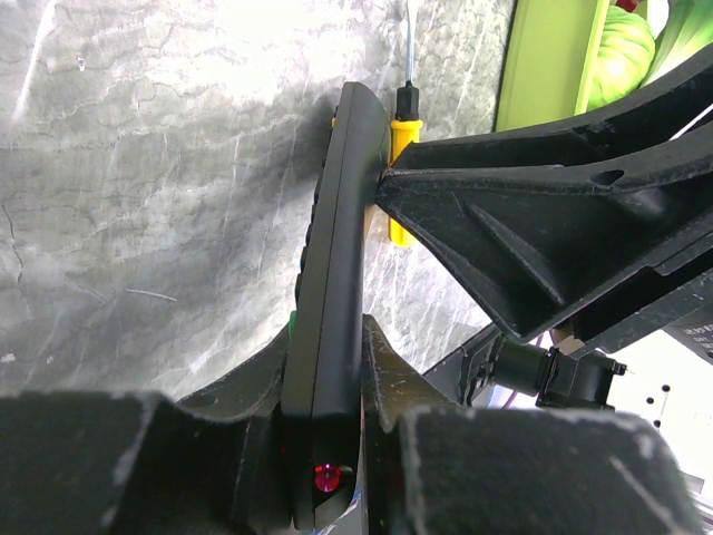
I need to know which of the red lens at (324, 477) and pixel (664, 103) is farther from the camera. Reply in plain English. Pixel (664, 103) is deeper.
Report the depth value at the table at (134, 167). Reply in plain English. The table at (134, 167) sits about 14.6 cm away.
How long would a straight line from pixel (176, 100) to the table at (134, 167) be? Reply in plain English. About 2.8 cm.
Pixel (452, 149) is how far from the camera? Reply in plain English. Somewhere near 18.1 cm.
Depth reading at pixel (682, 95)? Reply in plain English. Around 14.6 cm.
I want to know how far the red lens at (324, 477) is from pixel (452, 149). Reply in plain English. About 13.8 cm, straight-line.
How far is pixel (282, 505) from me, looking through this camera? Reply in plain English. Approximately 8.5 cm.
